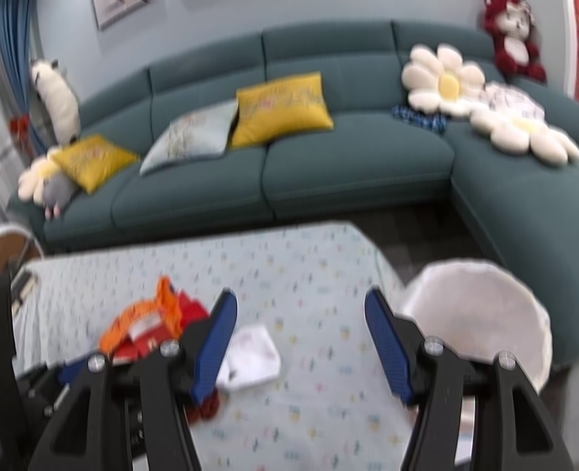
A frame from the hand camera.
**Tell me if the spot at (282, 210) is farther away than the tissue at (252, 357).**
Yes

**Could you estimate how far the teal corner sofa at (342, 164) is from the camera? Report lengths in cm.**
Roughly 84.9 centimeters

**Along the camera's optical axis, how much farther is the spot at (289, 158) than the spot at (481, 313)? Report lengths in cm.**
Roughly 52.9 centimeters

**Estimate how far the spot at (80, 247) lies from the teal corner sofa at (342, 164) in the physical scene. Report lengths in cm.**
Roughly 138.0 centimeters

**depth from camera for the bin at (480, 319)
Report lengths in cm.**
Roughly 37.8 centimeters

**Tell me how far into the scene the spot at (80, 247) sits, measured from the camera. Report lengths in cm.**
Roughly 112.5 centimeters

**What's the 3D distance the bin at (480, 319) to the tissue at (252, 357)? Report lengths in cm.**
Roughly 39.9 centimeters

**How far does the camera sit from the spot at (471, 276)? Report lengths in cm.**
Roughly 35.1 centimeters

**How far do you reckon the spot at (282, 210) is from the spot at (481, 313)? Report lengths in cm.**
Roughly 73.3 centimeters

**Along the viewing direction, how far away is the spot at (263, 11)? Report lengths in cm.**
Roughly 110.0 centimeters

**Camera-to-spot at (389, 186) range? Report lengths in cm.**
Roughly 86.1 centimeters

